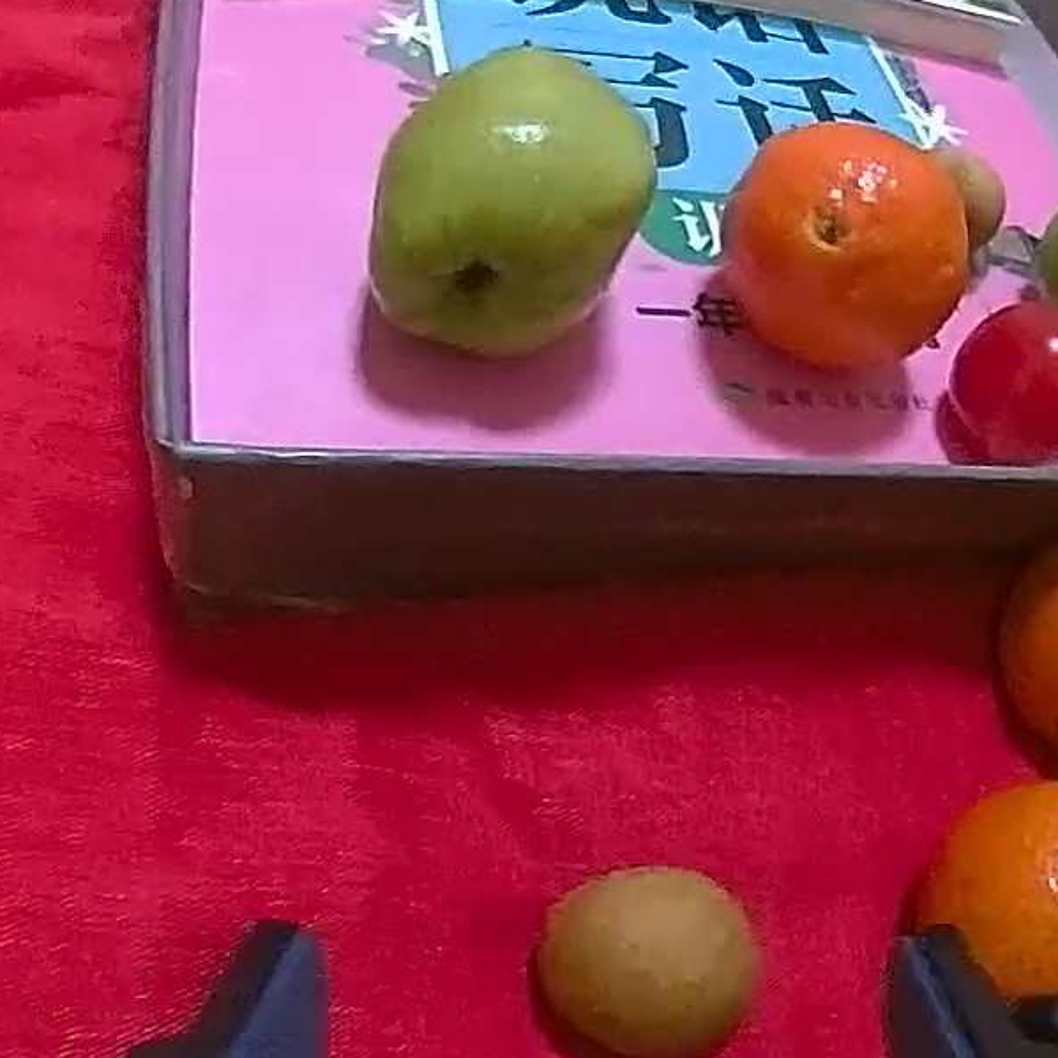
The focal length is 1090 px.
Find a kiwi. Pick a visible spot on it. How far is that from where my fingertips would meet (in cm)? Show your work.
Where the fingertips would meet: pixel (616, 944), depth: about 13.1 cm
Kiwi: pixel (647, 967), depth: about 12.6 cm
Ahead = object depth - fingertip depth = 12.6 - 13.1 = -0.5 cm
Right of the fingertips: about 0.4 cm
Down from the fingertips: about 0.2 cm
Straight-line distance = sqrt(ahead^2 + right^2 + down^2) = sqrt((-0.5)^2 + 0.4^2 + 0.2^2) = 0.7 cm
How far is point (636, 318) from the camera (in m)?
0.18
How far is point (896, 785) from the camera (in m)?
0.16
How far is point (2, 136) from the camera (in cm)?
15.8
